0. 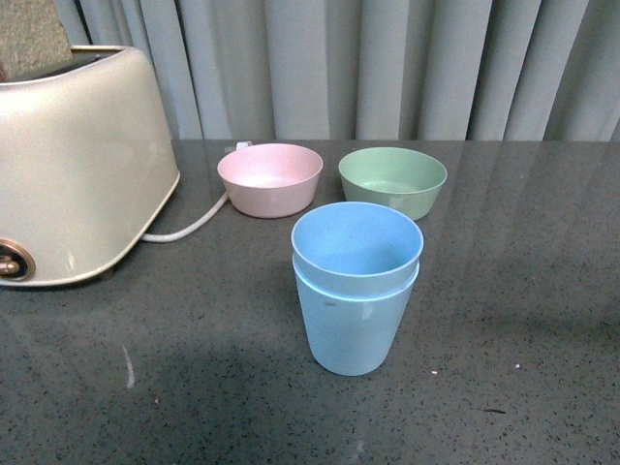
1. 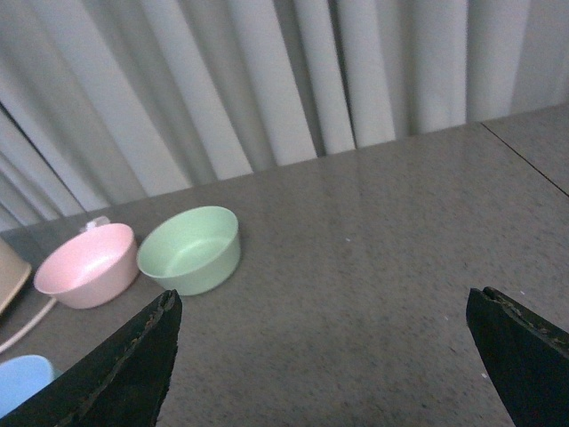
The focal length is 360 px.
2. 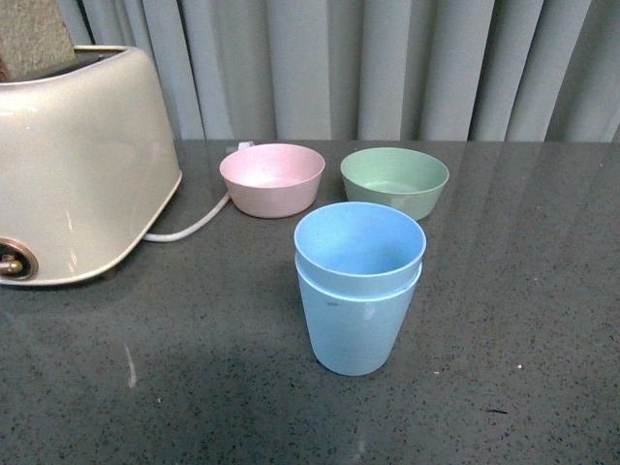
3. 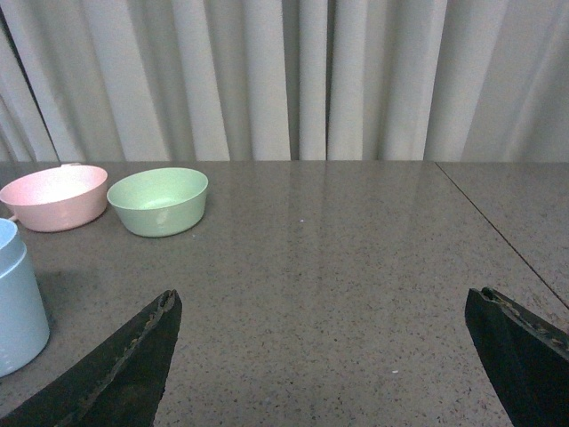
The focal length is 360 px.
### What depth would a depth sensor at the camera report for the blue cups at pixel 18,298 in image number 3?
That's 9.7 inches.

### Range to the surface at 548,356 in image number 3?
It's roughly 2.9 inches from the lens.

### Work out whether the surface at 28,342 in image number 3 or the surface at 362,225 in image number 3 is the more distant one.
The surface at 362,225 in image number 3 is more distant.

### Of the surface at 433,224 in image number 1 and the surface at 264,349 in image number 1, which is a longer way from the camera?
Probably the surface at 433,224 in image number 1.

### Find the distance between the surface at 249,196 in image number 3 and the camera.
I'd say 20.3 inches.

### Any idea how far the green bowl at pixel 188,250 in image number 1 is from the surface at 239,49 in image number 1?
My estimate is 11.7 inches.

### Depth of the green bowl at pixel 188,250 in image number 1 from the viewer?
Depth: 18.4 inches.

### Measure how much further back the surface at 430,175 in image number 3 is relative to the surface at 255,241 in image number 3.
Something like 6.2 inches.

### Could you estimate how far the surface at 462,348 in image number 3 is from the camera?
Estimated at 10.9 inches.

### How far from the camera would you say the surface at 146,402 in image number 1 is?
It's 3.1 inches away.

